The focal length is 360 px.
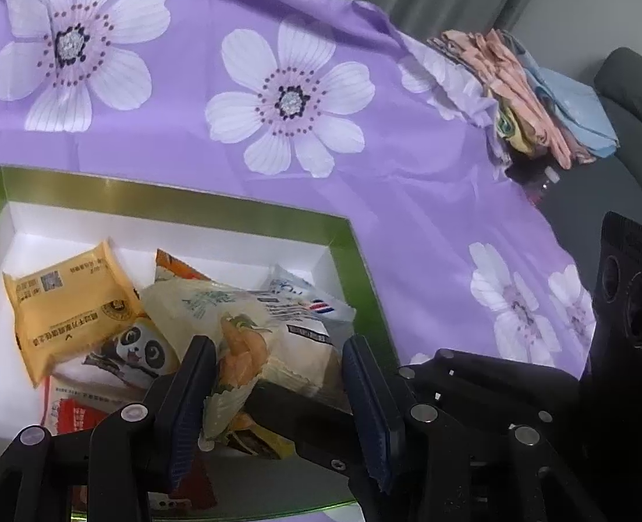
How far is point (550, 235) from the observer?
2.178 feet

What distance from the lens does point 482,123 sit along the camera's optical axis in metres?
0.61

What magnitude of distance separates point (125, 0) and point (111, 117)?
0.15 meters

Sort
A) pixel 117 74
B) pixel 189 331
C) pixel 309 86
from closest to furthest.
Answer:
pixel 189 331 → pixel 117 74 → pixel 309 86

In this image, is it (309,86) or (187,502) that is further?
(309,86)

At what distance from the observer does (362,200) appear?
431mm

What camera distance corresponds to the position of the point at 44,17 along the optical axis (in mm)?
225

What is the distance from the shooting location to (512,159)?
2.396 feet

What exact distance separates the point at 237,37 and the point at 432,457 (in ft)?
1.51

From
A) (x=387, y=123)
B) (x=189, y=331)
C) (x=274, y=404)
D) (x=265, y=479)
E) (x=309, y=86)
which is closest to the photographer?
(x=274, y=404)

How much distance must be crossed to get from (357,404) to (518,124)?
721mm

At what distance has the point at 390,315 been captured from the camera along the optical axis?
33.2 cm

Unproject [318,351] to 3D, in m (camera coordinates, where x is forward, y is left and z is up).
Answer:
(0.122, 0.001, -0.031)

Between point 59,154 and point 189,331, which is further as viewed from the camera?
point 59,154

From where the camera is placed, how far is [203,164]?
1.200ft

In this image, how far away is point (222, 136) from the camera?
411 millimetres

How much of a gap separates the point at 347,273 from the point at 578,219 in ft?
2.23

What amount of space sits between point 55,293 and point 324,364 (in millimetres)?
171

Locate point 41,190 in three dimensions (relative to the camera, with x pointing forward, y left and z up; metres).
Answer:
(0.187, 0.189, 0.048)

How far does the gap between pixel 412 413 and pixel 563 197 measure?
80.6cm

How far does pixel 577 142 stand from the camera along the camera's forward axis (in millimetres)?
634

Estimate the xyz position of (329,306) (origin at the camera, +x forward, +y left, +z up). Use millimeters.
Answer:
(246, -6, -31)
